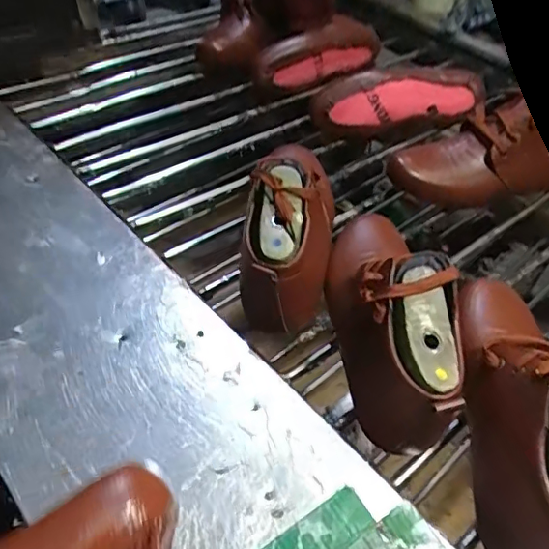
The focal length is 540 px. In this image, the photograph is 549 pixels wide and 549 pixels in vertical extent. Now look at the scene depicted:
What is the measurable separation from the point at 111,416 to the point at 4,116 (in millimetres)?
447

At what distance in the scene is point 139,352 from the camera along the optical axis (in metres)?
0.47

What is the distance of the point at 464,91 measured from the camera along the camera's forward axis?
83.3 centimetres

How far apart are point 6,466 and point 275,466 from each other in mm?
205

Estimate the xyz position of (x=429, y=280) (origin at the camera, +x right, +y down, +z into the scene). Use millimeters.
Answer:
(126, 5, 436)

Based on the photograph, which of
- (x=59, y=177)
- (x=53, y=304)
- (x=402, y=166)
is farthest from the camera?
(x=402, y=166)

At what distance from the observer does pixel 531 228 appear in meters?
1.11

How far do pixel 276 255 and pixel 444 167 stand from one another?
1.129ft

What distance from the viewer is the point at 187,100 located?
806mm

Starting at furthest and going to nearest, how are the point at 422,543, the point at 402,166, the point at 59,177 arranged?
the point at 402,166
the point at 59,177
the point at 422,543

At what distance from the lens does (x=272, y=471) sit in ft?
1.31

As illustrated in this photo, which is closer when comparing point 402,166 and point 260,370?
point 260,370

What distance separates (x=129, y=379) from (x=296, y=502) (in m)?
0.17

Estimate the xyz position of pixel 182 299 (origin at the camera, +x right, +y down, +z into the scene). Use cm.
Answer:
(-8.8, 2.3, 51.1)

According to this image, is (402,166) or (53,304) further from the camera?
(402,166)

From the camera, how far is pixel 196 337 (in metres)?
0.48

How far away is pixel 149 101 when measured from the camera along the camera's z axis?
2.479 feet

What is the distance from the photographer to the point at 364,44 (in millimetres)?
956

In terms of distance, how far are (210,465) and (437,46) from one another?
3.115ft

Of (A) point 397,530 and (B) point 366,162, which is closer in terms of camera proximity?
(A) point 397,530

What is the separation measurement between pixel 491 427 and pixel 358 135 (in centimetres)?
51.3

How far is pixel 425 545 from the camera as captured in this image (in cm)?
36.0

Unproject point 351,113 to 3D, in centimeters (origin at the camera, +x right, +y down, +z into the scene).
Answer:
(11.3, -23.7, 79.4)
